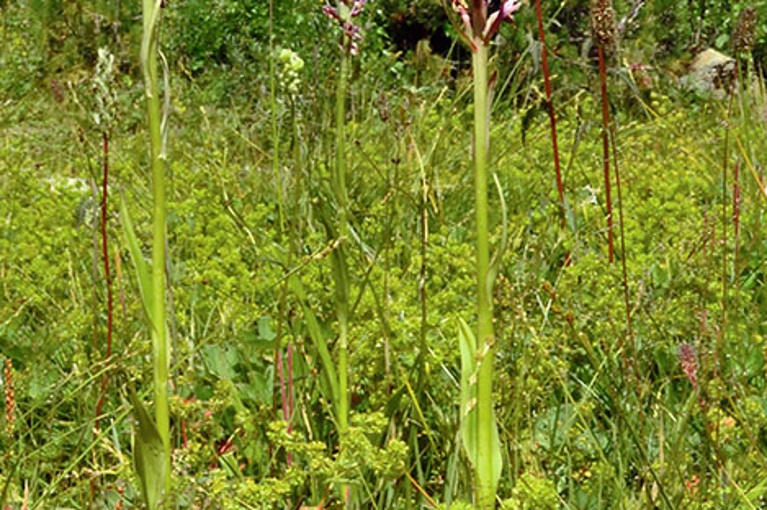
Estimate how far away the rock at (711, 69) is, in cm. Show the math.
Edge pixels: (722, 52), (697, 95)
Real span ~ 15.2 cm
Span in the image = sqrt((722 - 697)**2 + (95 - 52)**2) = 50 px
Focal length ~ 2050 px
Depth = focal length * real span / span in the image = 2050 * 15.2 / 50 = 623.2 cm
